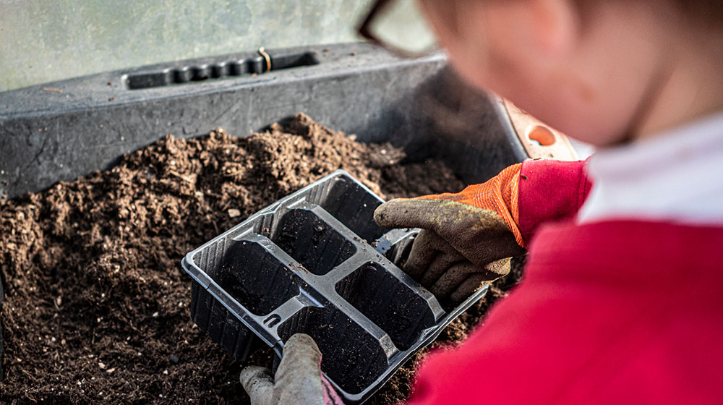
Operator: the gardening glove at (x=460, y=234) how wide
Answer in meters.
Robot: About 0.090 m.
